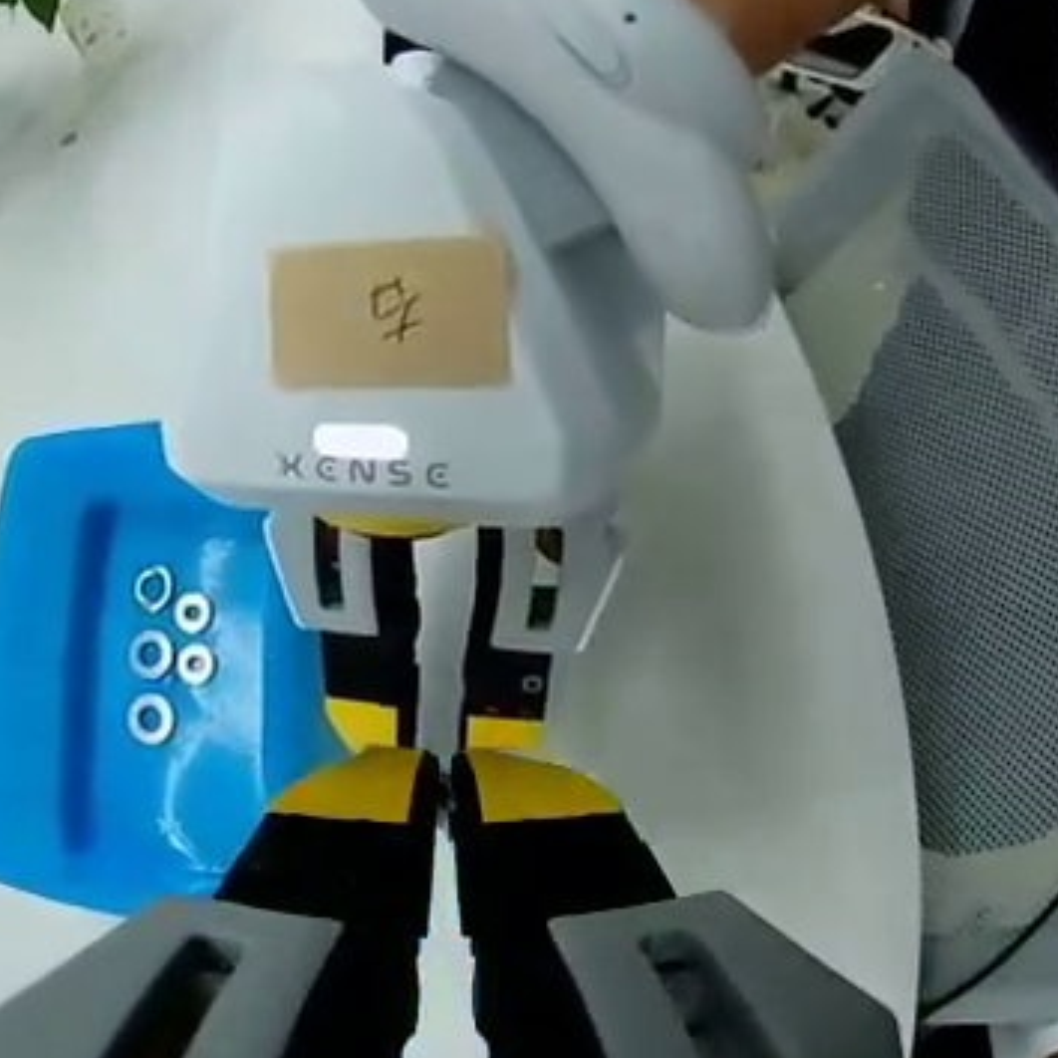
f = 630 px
What's the range from the camera to the washer at (x=150, y=715)? (in centimeters) Number only.
20.9
What's the range from the camera to the blue container? (in centimeters) Number only.
18.8
What's the range from the camera to the tan sticker? (in centimeters) Number only.
6.3
Is the width of the tan sticker above 3 centimeters? Write 1 for yes and 0 for no.
0
